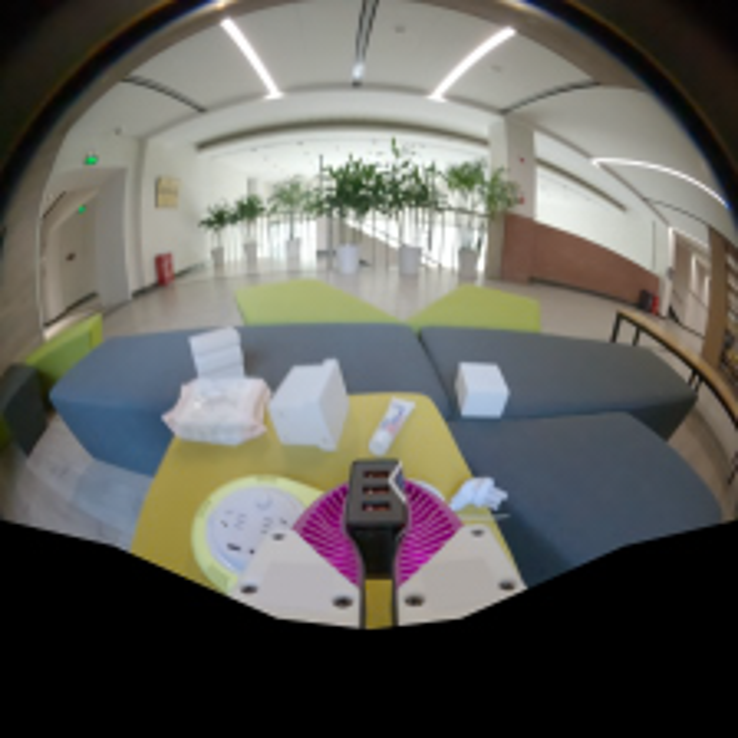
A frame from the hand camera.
In three-dimensional space, how far apart are point (202, 159) and point (499, 449)? Tell me briefly. -> Roughly 7.24 m in a straight line.
what depth is point (360, 393) at
Tell me briefly. -> Roughly 0.56 m.
Which is the more faraway one, point (472, 261) or point (436, 199)? Answer in a sentence. -> Point (472, 261) sits farther back.
Checking: how far is point (499, 449) from my camera right now? Answer in a sentence. -> Point (499, 449) sits about 0.42 m away.
What's the z-distance of point (456, 275) from the camera? Tell me briefly. -> Maybe 4.26 m.
